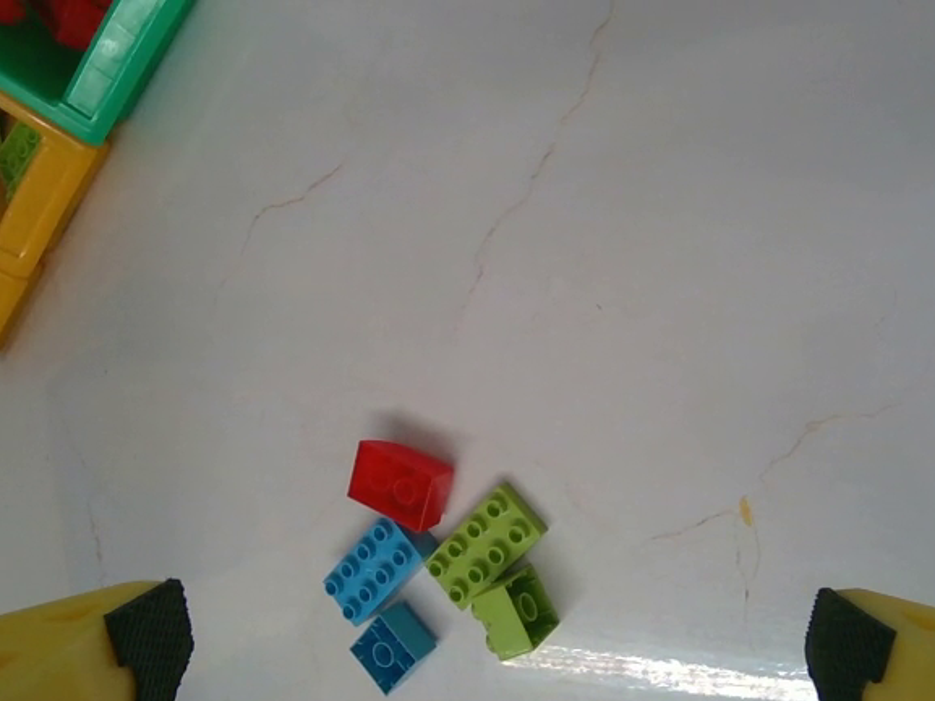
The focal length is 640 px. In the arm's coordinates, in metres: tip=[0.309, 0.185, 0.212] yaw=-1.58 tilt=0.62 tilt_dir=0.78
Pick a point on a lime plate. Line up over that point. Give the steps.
Lime plate: pixel (485, 539)
Where the gripper would land: (707, 450)
Gap right in the picture ≈ -0.102 m
Gap up in the picture ≈ -0.051 m
Picture right, in the arm's axes = (cos(yaw), sin(yaw)) = (cos(-1.58), sin(-1.58)) = (-0.009, -1.000)
Picture up, in the arm's axes = (-sin(yaw), cos(yaw)) = (1.000, -0.009)
Move = gap right × picture right + gap up × picture up = -0.102 × (-0.009, -1.000) + (-0.051) × (1.000, -0.009) = (-0.050, 0.102) m
Goal = tip + move = (0.309, 0.185) + (-0.050, 0.102) = (0.259, 0.287) m
Distance to move = √((-0.050)² + 0.102²) = 0.114 m
Lined up before moving (within 0.02 m)? 0.114 ≥ 0.02, so no
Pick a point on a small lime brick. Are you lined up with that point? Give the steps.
Small lime brick: pixel (517, 611)
Where the gripper would land: (707, 450)
Gap right in the picture ≈ -0.077 m
Gap up in the picture ≈ -0.077 m
Picture right, in the arm's axes = (cos(yaw), sin(yaw)) = (cos(-1.58), sin(-1.58)) = (-0.009, -1.000)
Picture up, in the arm's axes = (-sin(yaw), cos(yaw)) = (1.000, -0.009)
Move = gap right × picture right + gap up × picture up = -0.077 × (-0.009, -1.000) + (-0.077) × (1.000, -0.009) = (-0.076, 0.078) m
Goal = tip + move = (0.309, 0.185) + (-0.076, 0.078) = (0.233, 0.263) m
Distance to move = √((-0.076)² + 0.078²) = 0.109 m
Lined up (within 0.02 m)? 0.109 ≥ 0.02, so no
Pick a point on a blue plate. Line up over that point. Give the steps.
Blue plate: pixel (373, 570)
Where the gripper would land: (707, 450)
Gap right in the picture ≈ -0.161 m
Gap up in the picture ≈ -0.072 m
Picture right, in the arm's axes = (cos(yaw), sin(yaw)) = (cos(-1.58), sin(-1.58)) = (-0.009, -1.000)
Picture up, in the arm's axes = (-sin(yaw), cos(yaw)) = (1.000, -0.009)
Move = gap right × picture right + gap up × picture up = -0.161 × (-0.009, -1.000) + (-0.072) × (1.000, -0.009) = (-0.071, 0.162) m
Goal = tip + move = (0.309, 0.185) + (-0.071, 0.162) = (0.238, 0.347) m
Distance to move = √((-0.071)² + 0.162²) = 0.177 m
Lined up before moving (within 0.02 m)? 0.177 ≥ 0.02, so no
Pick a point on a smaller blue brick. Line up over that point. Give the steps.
Smaller blue brick: pixel (394, 645)
Where the gripper would land: (707, 450)
Gap right in the picture ≈ -0.150 m
Gap up in the picture ≈ -0.110 m
Picture right, in the arm's axes = (cos(yaw), sin(yaw)) = (cos(-1.58), sin(-1.58)) = (-0.009, -1.000)
Picture up, in the arm's axes = (-sin(yaw), cos(yaw)) = (1.000, -0.009)
Move = gap right × picture right + gap up × picture up = -0.150 × (-0.009, -1.000) + (-0.110) × (1.000, -0.009) = (-0.109, 0.151) m
Goal = tip + move = (0.309, 0.185) + (-0.109, 0.151) = (0.200, 0.336) m
Distance to move = √((-0.109)² + 0.151²) = 0.186 m
Lined up before moving (within 0.02 m)? 0.186 ≥ 0.02, so no
